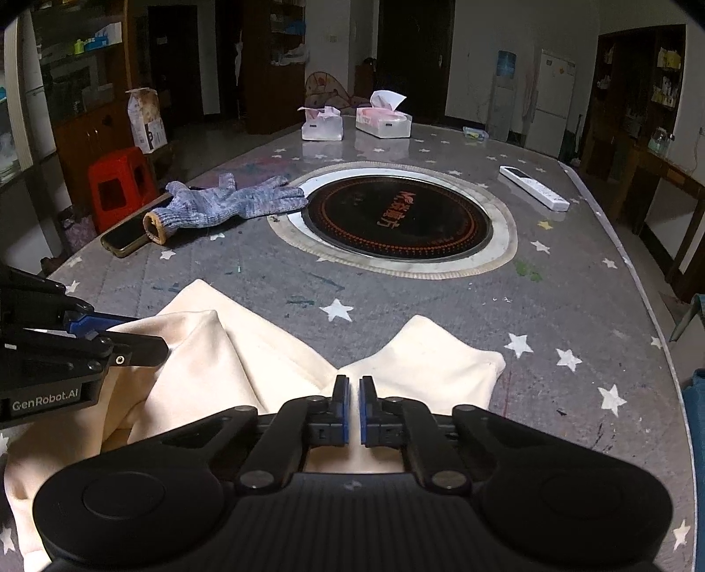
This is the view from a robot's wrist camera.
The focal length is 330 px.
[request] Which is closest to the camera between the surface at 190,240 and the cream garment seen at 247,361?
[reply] the cream garment seen at 247,361
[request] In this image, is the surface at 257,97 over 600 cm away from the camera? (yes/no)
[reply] no
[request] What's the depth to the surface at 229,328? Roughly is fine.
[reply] 21 cm
